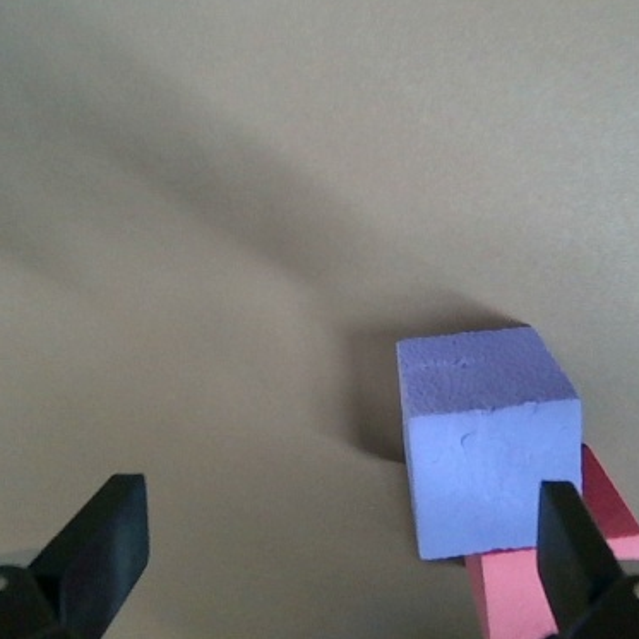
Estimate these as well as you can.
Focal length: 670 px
Query: Seen in this image, does the purple-blue block at (492, 410) lie left or right of the gripper?
A) left
B) right
Result: B)
Query: Hey, if I want the gripper to keep clear of the red block at (511, 605), should it head down or up in the picture?
A) up
B) down
Result: A)
Query: Does a move to the right take the gripper away from the red block at (511, 605)?
A) No
B) Yes
Result: A)
Query: Should the red block at (511, 605) go down or up in the frame in order to reach the purple-blue block at (492, 410)?
A) up
B) down
Result: A)
Query: Will the fingertips stop short of the red block at (511, 605) if the gripper is pushed forward 10 cm?
A) Yes
B) No
Result: B)
